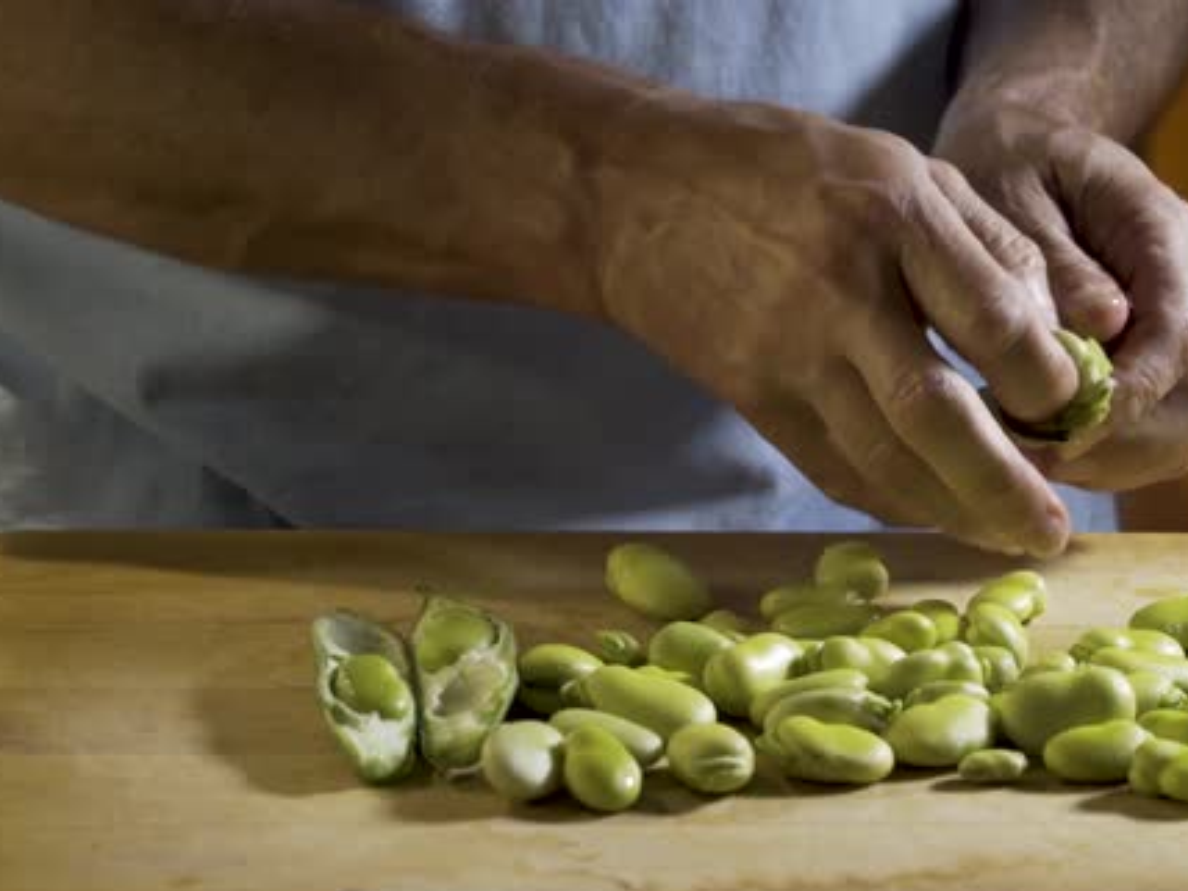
To fit around the green bean pod at pixel x=462, y=681, the fingers should spread 2.9 centimeters.
The distance between the lens and the green bean pod at pixel x=462, y=681 is 115.8 centimeters.
